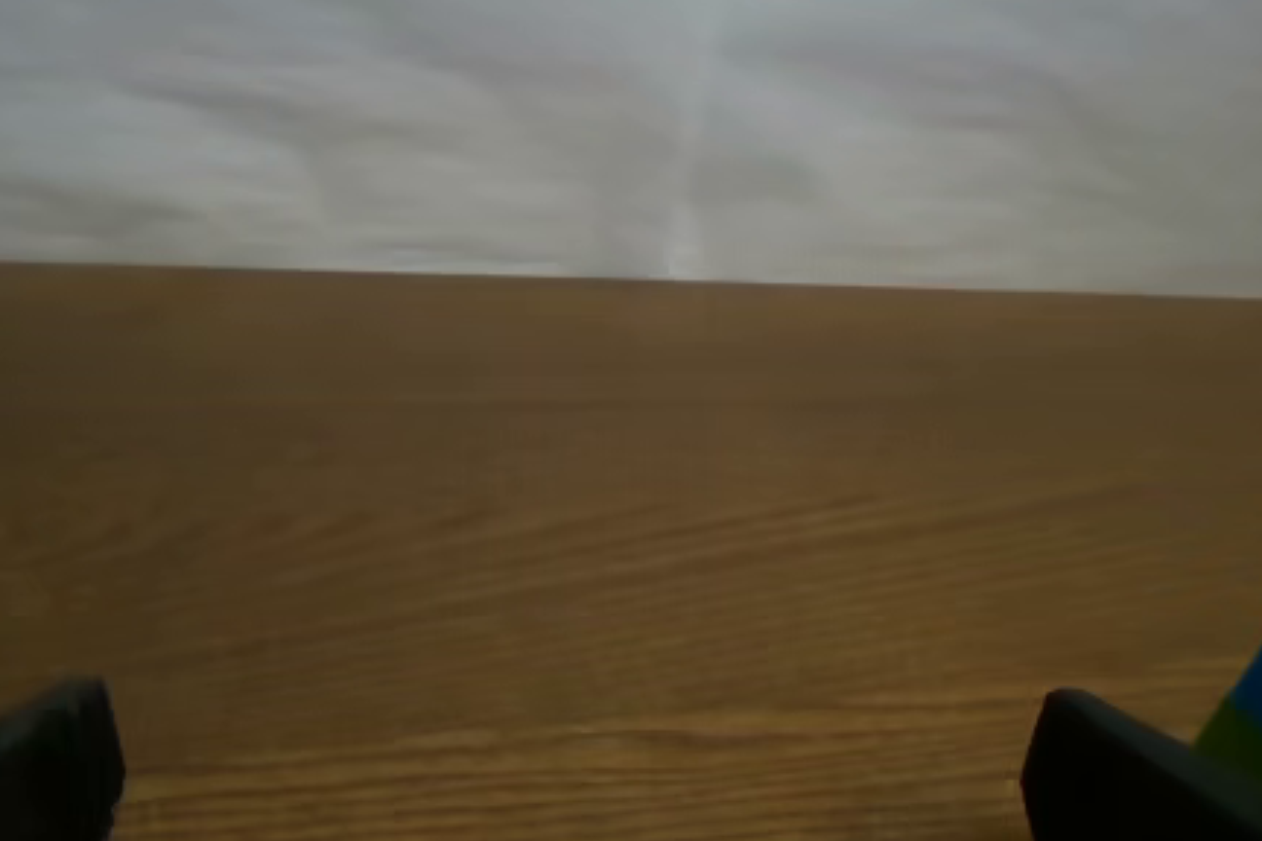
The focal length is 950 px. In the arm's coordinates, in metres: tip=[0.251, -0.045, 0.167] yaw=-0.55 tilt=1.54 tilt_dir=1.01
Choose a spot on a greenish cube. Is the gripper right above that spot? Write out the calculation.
Greenish cube: at (1260, 749)
Spot straight below the gripper: below the image
Gap right in the image ≈ 0.195 m
Gap up in the image ≈ 0.110 m
Image right, in the arm's axes = (cos(yaw), sin(yaw)) = (cos(-0.55), sin(-0.55)) = (0.853, -0.523)
Image up, in the arm's axes = (-sin(yaw), cos(yaw)) = (0.523, 0.853)
Move = gap right · image right + gap up · image up = 0.195 · (0.853, -0.523) + 0.110 · (0.523, 0.853) = (0.224, -0.008) m
New position = tip + move = (0.251, -0.045) + (0.224, -0.008) = (0.475, -0.053) m
Distance to move = √(0.224² + (-0.008)²) = 0.224 m
Lined up (within 0.02 m)? 0.224 ≥ 0.02, so no
